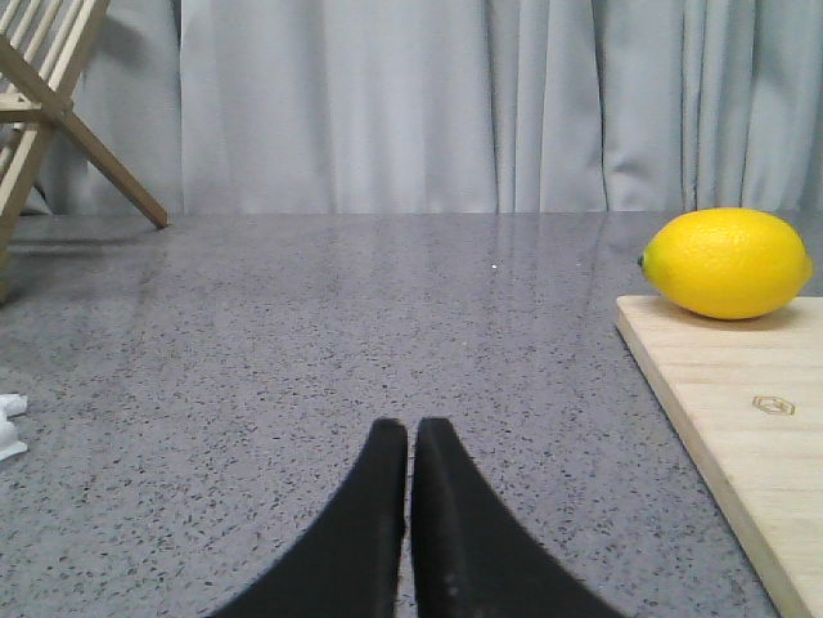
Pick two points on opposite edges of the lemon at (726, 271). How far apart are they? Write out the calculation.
Physical size ~ 6.3 cm
Opposite edges: (726, 207), (726, 319)
Size in pixels = 319 - 207 = 112 px
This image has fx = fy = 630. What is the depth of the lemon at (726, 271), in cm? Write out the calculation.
Distance from the camera = focal length * physical size / size in pixels = 630 * 6.3 / 112 = 35.4 cm
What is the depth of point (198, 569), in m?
0.227
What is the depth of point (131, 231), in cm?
67.8
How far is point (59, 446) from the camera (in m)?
0.303
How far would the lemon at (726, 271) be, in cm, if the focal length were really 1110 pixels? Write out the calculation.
Distance from the camera = focal length * physical size / size in pixels = 1110 * 6.3 / 112 = 62.4 cm
